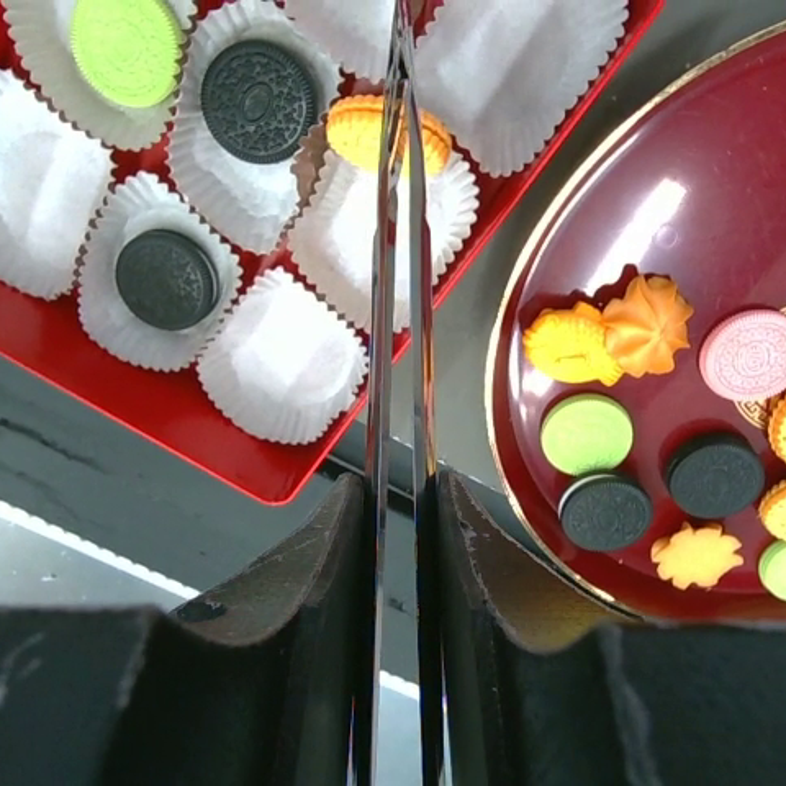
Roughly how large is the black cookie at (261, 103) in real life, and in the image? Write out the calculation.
Physical size ≈ 4.4 cm
Edge pixels: (208, 70), (307, 132)
Apparent size = sqrt((307 - 208)^2 + (132 - 70)^2) = 117 px
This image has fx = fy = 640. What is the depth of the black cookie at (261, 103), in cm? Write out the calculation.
Depth = focal length * physical size / apparent size = 640 * 4.4 / 117 = 24.1 cm
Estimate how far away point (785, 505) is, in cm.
31.2
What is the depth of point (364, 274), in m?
0.285
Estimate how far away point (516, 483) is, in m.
0.320
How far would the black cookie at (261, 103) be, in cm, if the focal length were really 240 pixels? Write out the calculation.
Depth = focal length * physical size / apparent size = 240 * 4.4 / 117 = 9.0 cm
